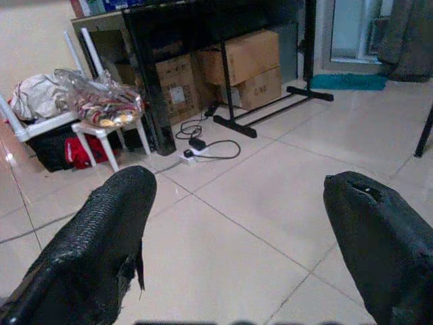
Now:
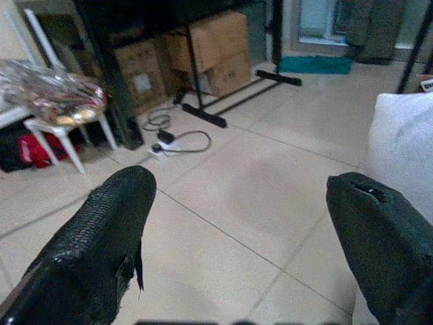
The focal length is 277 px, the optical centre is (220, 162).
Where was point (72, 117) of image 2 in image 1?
[113, 120]
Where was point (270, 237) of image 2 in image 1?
[297, 240]
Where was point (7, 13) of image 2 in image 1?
[66, 33]
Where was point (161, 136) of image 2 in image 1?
[193, 143]
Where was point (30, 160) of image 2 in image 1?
[72, 160]
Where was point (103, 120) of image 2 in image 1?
[140, 126]
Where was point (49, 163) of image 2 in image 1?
[88, 165]
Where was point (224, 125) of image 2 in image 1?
[255, 135]
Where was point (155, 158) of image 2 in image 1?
[186, 163]
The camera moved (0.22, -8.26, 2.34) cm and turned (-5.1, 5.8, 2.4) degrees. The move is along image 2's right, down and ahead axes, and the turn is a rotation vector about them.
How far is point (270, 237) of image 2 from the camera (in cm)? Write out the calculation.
In image 1: (297, 240)
Lens distortion: small
With the camera's turn undone = (297, 240) rotated by (5.1, -5.8, -2.4) degrees = (269, 210)
Parallax in y = 210 − 237 = -27 px
Pixels from centre = 210 − 162 = 48 px
Depth = (focal length × move down − pixels from centre × move ahead) ÷ parallax = (277 × (-8.26) − 48 × 2.34) ÷ (-27) = (-2288.02 − 112.32) ÷ (-27) = -2400.34 ÷ (-27) = 88.9 cm
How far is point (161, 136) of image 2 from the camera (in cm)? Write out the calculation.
In image 1: (193, 143)
Lens distortion: small
With the camera's turn undone = (193, 143) rotated by (5.1, -5.8, -2.4) degrees = (163, 119)
Parallax in y = 119 − 136 = -17 px
Pixels from centre = 119 − 162 = -43 px
Depth = (focal length × move down − pixels from centre × move ahead) ÷ parallax = (277 × (-8.26) − (-43) × 2.34) ÷ (-17) = (-2288.02 − (-100.62)) ÷ (-17) = -2187.4 ÷ (-17) = 128.7 cm
